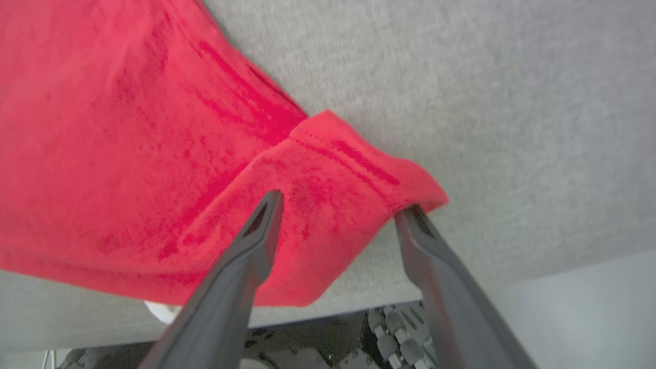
How much distance separates the camera from point 204,114?
=> about 5.8in
Depth estimate for point 172,192, please.
=> about 6.3in
Find the distance between point 174,18 and the camera.
=> about 5.6in
Is point 139,264 less than 10in from the camera?
=> yes
